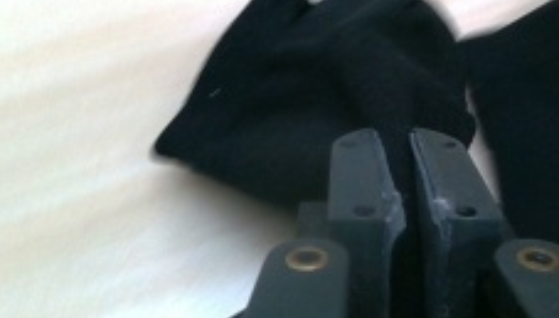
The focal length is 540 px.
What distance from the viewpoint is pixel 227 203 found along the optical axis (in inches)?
5.82

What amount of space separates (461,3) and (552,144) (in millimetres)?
59

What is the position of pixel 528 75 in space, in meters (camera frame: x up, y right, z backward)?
(0.027, 0.082, -0.167)

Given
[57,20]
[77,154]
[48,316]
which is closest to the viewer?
[48,316]

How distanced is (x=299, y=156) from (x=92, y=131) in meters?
0.069

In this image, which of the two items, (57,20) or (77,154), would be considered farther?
(57,20)

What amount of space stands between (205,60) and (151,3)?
0.100 ft

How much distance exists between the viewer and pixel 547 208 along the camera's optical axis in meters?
0.147

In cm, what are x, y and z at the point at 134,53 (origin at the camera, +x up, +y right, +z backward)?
(3.4, -4.5, -17.5)

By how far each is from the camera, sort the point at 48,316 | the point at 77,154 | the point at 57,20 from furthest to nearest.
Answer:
the point at 57,20, the point at 77,154, the point at 48,316

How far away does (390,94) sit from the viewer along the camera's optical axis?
0.408 ft

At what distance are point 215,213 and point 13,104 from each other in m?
0.071

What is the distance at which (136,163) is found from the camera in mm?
157

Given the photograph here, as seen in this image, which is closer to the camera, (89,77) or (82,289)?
(82,289)

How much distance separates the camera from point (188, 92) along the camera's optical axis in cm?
16.7

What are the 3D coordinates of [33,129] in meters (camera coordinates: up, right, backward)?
(0.009, -0.071, -0.164)

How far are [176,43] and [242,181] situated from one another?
67mm

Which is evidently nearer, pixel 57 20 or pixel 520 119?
pixel 520 119

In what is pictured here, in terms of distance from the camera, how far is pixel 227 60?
0.163 metres

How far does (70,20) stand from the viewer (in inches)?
7.13

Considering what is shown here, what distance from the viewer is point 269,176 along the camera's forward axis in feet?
0.417

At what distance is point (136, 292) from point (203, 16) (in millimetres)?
91

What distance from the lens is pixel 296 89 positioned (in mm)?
145
